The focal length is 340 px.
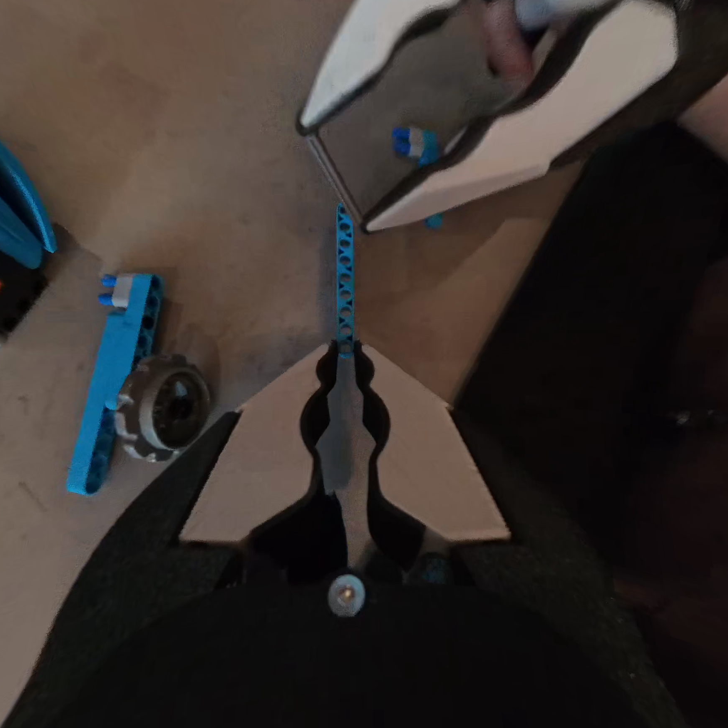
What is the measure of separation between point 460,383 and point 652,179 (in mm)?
185

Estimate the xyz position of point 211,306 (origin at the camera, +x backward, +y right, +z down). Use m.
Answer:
(-0.151, -0.069, -0.026)

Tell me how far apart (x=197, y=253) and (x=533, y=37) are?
176 mm

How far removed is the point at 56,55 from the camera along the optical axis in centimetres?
14.8

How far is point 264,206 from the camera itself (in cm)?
16.6

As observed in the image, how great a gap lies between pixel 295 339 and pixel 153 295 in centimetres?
6.1

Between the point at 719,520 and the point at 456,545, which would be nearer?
the point at 456,545

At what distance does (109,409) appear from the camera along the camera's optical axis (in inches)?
4.95

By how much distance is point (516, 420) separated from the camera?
0.548 feet

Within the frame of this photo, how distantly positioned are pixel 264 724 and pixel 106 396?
12.5 centimetres

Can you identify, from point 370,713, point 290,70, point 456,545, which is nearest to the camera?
point 370,713

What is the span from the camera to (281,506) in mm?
67

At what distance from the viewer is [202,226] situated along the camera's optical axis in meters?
0.156

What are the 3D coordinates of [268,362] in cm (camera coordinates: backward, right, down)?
(-15.5, -4.5, -0.1)

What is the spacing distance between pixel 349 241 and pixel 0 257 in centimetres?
12.6

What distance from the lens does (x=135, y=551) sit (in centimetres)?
5.8

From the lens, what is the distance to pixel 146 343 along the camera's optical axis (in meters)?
0.132

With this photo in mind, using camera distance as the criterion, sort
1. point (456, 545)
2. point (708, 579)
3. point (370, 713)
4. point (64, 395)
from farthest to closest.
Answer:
point (708, 579)
point (64, 395)
point (456, 545)
point (370, 713)

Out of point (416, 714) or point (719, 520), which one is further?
point (719, 520)

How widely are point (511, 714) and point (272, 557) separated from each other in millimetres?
45

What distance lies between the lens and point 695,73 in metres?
0.110

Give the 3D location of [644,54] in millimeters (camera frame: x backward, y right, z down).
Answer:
(-106, 81, -90)

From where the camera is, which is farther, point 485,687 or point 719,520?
point 719,520
